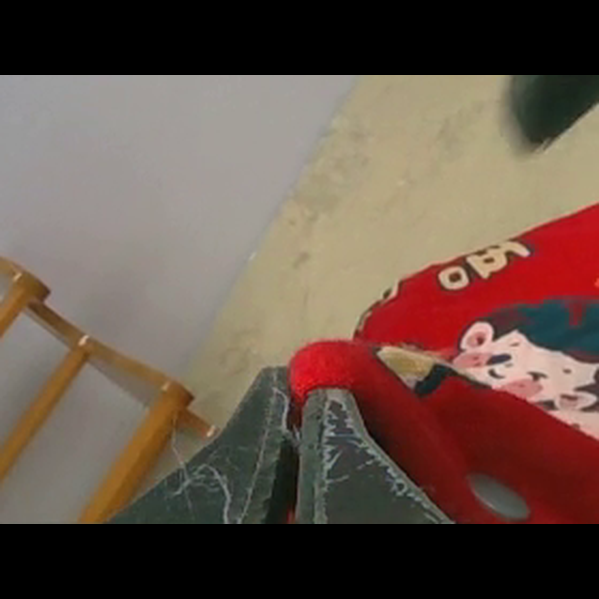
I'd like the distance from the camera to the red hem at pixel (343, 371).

13.3 centimetres.

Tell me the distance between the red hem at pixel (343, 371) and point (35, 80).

65.8 centimetres.

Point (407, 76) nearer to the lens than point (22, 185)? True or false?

False.

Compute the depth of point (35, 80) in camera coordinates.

71.5 centimetres.

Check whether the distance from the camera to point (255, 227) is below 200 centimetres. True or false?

True.

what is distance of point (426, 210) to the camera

85.6 centimetres.

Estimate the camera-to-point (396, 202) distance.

88.2 centimetres.

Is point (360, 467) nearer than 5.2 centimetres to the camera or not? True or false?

False.

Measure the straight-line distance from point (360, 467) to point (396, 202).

80.0 centimetres.

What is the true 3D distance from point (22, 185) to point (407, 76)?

48.9 centimetres.

